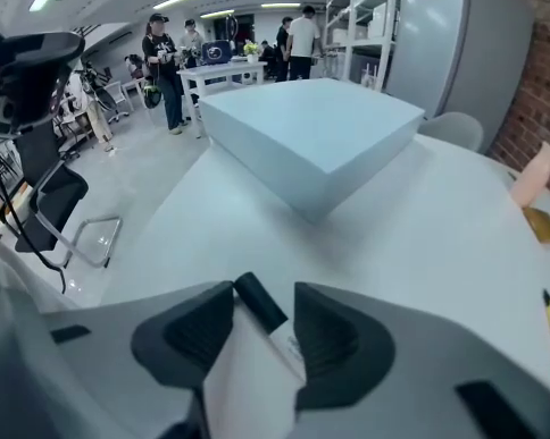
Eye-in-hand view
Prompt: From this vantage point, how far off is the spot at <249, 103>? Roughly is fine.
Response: 19 cm

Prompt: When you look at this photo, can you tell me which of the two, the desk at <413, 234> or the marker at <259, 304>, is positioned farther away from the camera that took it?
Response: the desk

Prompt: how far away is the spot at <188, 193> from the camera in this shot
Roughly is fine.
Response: 17 cm

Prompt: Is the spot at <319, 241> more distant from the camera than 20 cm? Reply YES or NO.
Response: NO

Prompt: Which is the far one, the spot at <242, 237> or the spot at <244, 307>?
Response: the spot at <242, 237>

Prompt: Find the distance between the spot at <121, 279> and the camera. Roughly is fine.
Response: 11 cm

